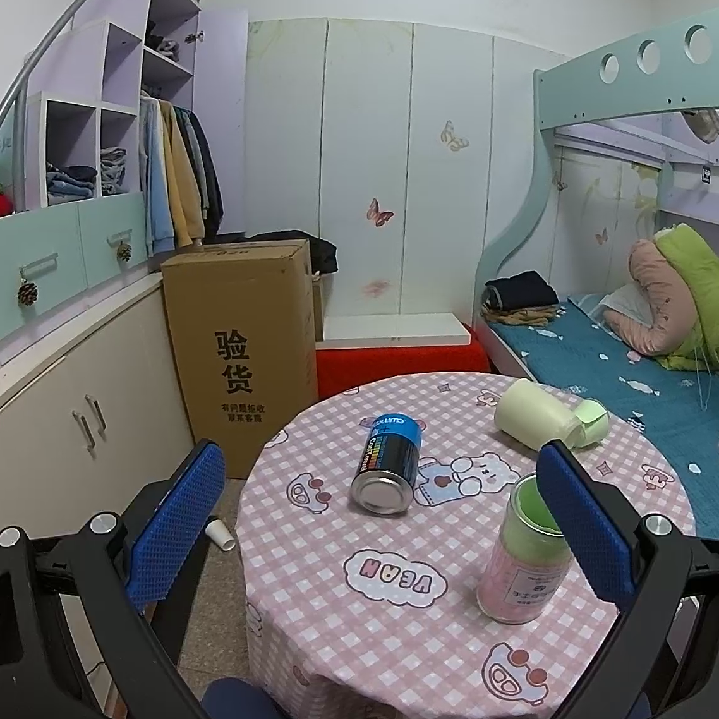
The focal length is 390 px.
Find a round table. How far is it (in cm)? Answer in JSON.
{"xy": [429, 651], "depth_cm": 24.0}
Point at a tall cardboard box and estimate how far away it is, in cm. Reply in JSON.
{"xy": [242, 353], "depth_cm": 119.1}
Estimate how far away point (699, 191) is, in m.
1.467
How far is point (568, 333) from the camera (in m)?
1.629
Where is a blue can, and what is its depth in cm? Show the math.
Pixel: (386, 462)
Edge pixels: (362, 455), (418, 474)
Size in pixels = sqrt((418 - 362)^2 + (474 - 455)^2) = 59 px
Actual size: about 6.2 cm
Depth = focal length * actual size / size in pixels = 390 * 6.2 / 59 = 41.0 cm
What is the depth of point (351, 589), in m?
0.304
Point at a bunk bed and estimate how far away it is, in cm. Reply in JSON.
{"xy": [663, 366], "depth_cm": 130.7}
